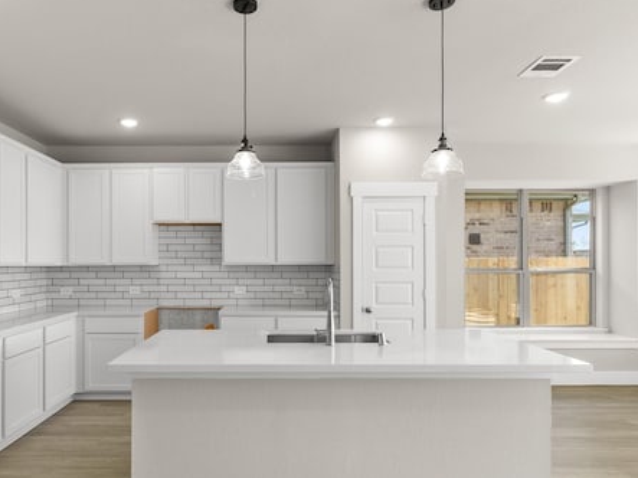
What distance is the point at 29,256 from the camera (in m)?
4.32

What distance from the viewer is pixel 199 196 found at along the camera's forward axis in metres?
5.18

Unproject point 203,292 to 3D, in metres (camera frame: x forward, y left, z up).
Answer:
(5.46, 1.24, -0.58)

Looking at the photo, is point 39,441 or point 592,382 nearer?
point 39,441

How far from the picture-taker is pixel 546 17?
2820mm

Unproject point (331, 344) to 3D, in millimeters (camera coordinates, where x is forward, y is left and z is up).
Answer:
(2779, -64, -567)

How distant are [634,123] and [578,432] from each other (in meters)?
2.74

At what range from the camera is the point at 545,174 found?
558cm

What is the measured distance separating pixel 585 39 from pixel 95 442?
4143mm

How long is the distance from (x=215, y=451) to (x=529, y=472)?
159cm

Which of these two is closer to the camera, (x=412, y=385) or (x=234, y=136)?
(x=412, y=385)

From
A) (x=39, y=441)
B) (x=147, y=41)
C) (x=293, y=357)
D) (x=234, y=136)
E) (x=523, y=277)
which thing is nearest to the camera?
(x=293, y=357)

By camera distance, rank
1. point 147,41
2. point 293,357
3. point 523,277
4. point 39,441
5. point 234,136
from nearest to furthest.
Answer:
point 293,357, point 147,41, point 39,441, point 234,136, point 523,277

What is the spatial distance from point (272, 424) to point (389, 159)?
120 inches

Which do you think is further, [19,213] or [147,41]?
[19,213]

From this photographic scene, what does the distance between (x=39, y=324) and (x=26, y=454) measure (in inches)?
40.7

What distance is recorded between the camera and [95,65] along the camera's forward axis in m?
3.27

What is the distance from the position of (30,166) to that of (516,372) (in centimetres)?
414

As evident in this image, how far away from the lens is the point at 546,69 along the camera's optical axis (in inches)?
140

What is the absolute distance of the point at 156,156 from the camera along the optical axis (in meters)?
5.50

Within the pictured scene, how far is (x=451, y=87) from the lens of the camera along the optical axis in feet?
12.7

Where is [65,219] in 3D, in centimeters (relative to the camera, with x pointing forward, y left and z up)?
(507, 257, 20)

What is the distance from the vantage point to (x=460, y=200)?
16.9 ft
